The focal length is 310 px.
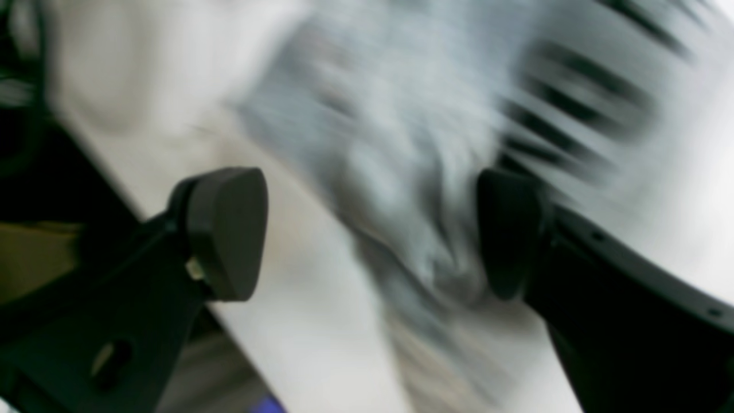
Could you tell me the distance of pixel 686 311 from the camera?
0.046m

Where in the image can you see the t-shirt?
(390, 172)

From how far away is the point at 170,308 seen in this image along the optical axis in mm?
67

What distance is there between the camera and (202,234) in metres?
0.068

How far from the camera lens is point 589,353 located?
2.43 inches

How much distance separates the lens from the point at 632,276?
5.3 cm
